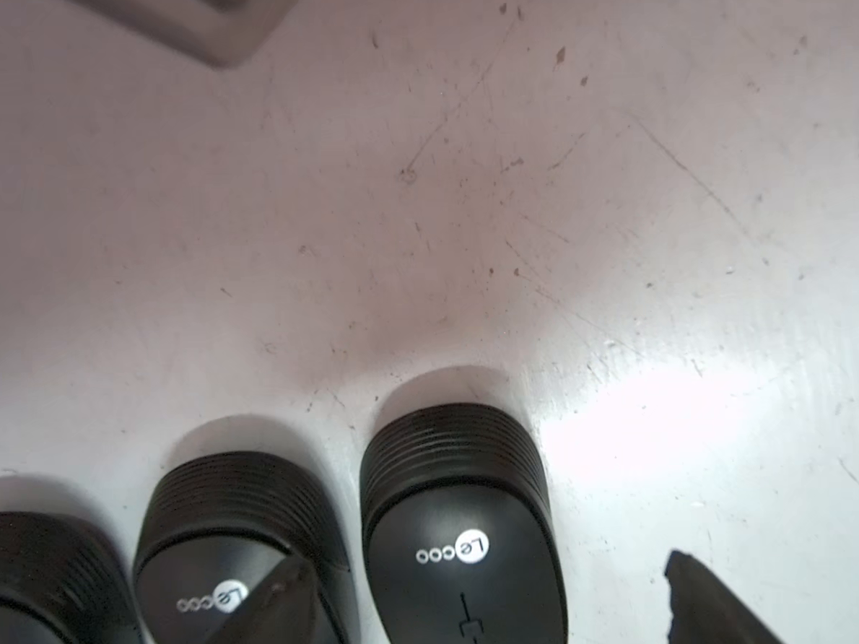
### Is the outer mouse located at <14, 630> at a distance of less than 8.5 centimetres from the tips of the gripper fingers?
no

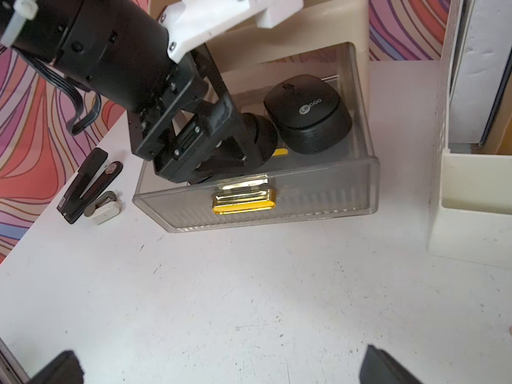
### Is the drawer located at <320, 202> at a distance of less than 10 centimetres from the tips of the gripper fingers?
no

